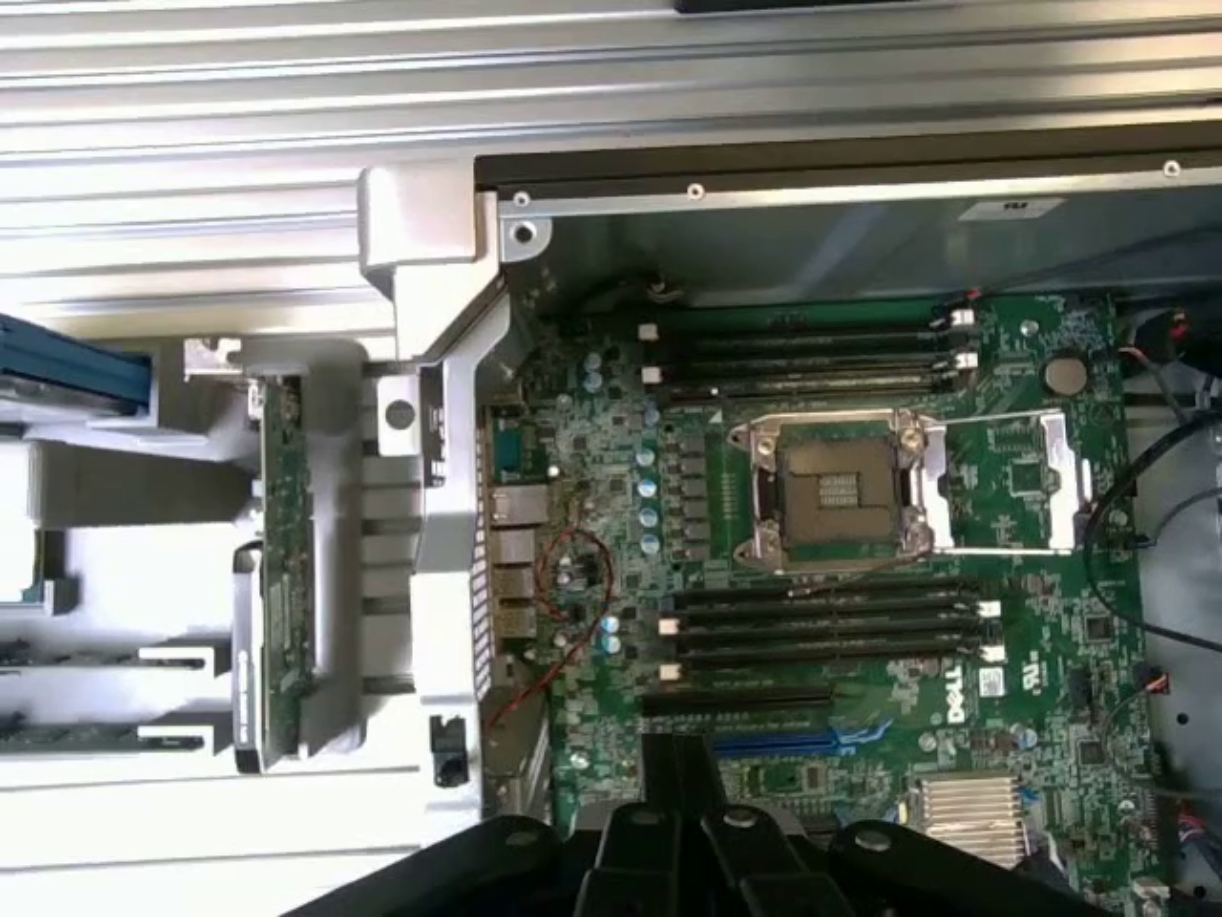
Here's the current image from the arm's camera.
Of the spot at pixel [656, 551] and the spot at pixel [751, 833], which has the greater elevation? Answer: The spot at pixel [751, 833] is higher.
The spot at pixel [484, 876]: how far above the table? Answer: It's 28.3 centimeters up.
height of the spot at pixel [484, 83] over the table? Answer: Its height is 0.0 centimeters.
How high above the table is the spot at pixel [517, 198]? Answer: Its height is 16.8 centimeters.
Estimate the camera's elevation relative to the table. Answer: It's 37.8 centimeters up.
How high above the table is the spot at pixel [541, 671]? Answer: It's 1.5 centimeters up.
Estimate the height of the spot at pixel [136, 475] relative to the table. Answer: It's 9.2 centimeters up.
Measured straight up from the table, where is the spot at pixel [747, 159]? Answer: It's 16.7 centimeters up.
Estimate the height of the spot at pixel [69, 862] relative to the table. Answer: It's 0.0 centimeters up.
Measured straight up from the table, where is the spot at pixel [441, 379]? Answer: Its height is 15.1 centimeters.
